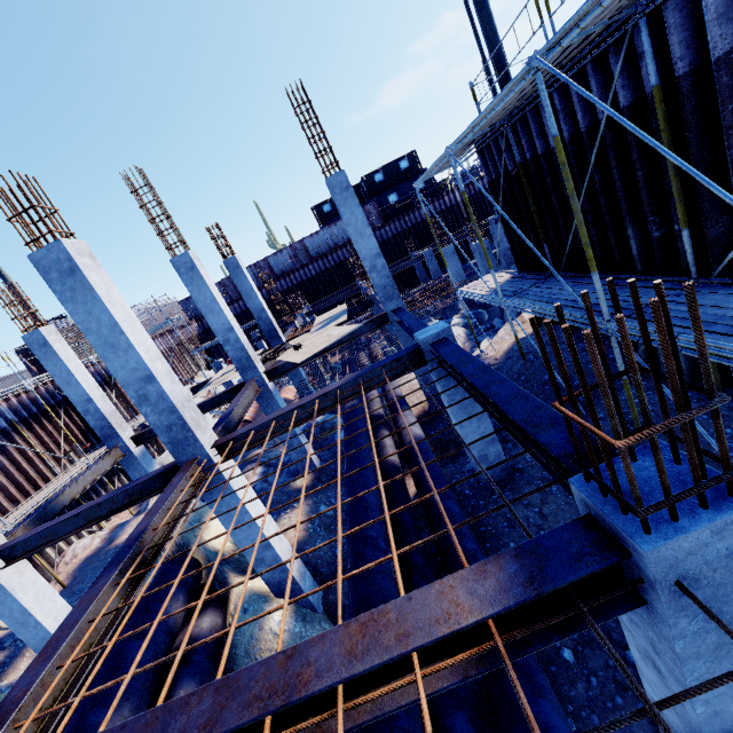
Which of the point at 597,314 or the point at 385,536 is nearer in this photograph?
the point at 385,536

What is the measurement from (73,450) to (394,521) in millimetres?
17270

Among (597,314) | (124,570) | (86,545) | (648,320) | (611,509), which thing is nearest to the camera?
(611,509)

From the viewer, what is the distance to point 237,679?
227cm

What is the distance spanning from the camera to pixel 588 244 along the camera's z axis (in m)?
5.56

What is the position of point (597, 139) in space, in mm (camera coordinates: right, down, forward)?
(4071, -4010, 6465)

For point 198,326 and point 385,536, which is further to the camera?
point 198,326

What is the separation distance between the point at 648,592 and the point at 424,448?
22.6 feet

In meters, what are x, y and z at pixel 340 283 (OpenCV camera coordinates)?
(-2.47, -7.95, 35.09)

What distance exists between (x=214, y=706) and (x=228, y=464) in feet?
17.8

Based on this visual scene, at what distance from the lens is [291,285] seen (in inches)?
1371

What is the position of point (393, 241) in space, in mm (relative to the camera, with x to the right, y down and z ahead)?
(2522, -11752, 34344)

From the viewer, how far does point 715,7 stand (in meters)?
4.19

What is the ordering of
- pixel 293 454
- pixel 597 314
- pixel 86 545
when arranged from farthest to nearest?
pixel 86 545, pixel 293 454, pixel 597 314

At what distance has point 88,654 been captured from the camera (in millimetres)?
3389

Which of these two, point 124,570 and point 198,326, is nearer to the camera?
point 124,570

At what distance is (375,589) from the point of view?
194 inches

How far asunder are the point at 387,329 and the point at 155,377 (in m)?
11.4

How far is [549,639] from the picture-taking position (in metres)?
2.03

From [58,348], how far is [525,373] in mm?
13698

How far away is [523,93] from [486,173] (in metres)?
4.21

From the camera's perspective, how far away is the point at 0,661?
31.8ft

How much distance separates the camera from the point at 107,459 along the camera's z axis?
37.0 feet
